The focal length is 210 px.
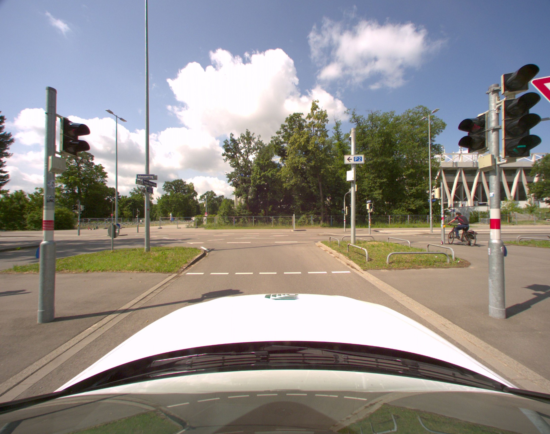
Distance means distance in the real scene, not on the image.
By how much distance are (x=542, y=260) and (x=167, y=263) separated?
11984 millimetres

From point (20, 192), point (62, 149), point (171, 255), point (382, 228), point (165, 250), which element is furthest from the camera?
point (20, 192)

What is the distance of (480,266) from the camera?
19.5 feet

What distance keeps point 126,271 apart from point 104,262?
5.02ft

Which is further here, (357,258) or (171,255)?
(171,255)

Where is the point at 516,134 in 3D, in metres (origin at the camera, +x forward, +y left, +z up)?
(2.83, -3.27, 1.11)

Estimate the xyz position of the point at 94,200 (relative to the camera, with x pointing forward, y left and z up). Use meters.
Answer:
(60.57, 54.30, 4.52)

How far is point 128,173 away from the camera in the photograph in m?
8.73

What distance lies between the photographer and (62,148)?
3.26 metres

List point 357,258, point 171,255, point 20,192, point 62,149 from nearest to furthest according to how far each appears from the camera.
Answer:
point 62,149, point 357,258, point 171,255, point 20,192

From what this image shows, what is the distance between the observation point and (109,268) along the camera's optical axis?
6.16 m

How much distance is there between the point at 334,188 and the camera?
38707 millimetres

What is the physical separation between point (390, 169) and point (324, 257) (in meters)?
40.3

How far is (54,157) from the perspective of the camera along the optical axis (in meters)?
3.06

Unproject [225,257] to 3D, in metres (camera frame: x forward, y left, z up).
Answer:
(8.12, 2.11, -1.64)

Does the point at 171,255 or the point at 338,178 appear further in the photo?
the point at 338,178

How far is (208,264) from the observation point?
6959 millimetres

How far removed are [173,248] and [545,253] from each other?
51.0 ft

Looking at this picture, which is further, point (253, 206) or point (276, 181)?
point (253, 206)

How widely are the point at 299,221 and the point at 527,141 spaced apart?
3520cm

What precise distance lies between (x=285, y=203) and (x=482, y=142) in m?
39.4

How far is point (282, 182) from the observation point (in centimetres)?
4353

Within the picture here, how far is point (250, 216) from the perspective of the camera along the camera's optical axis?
4216 cm
